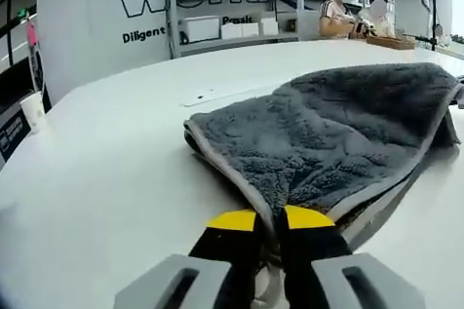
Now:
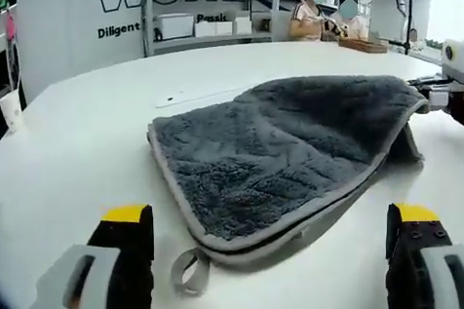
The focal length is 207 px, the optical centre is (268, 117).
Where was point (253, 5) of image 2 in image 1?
[278, 5]
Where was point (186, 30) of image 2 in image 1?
[212, 33]
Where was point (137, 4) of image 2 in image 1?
[161, 8]
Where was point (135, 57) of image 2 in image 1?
[162, 60]
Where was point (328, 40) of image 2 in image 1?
[356, 38]
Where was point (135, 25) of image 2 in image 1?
[161, 29]
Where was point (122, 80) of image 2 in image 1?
[150, 80]
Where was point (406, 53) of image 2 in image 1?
[432, 49]
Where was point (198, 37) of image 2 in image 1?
[224, 39]
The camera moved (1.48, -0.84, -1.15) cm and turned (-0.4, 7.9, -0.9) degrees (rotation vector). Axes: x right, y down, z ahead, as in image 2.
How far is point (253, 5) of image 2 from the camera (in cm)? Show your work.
In image 1: (278, 5)
Lens distortion: too large to triangulate
Depth ≈ 278.3 cm
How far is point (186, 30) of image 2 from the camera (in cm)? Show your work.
In image 1: (212, 33)
Lens distortion: too large to triangulate
Depth ≈ 201.1 cm
